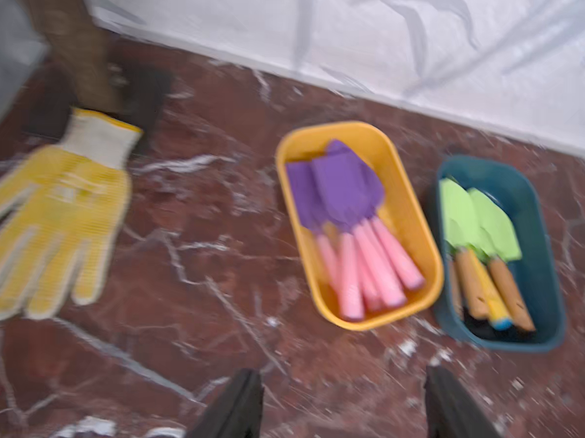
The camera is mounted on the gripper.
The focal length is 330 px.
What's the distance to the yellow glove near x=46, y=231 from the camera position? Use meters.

about 0.413m

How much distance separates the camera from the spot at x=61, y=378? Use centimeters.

about 37.3cm

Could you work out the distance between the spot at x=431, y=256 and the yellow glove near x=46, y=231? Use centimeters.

about 44.2cm

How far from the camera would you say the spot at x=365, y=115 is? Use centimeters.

about 53.4cm

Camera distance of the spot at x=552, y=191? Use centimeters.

about 52.7cm

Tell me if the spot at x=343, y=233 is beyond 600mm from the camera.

no

